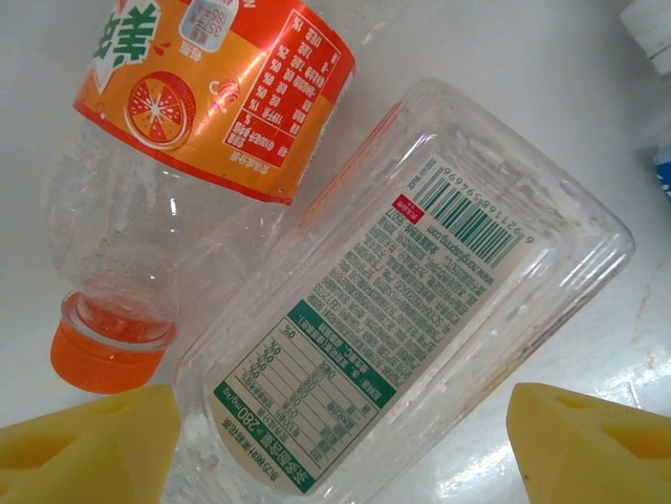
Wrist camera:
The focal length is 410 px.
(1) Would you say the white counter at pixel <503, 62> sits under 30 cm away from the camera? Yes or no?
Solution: Yes.
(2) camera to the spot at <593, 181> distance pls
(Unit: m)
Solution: Depth: 0.135 m.
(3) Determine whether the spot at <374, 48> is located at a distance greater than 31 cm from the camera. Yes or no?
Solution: No.
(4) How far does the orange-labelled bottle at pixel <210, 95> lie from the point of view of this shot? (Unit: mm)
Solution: About 82 mm.
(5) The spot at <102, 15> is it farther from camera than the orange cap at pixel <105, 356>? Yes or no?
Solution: Yes.
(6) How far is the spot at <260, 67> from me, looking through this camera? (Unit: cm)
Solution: I'd say 8.3 cm.
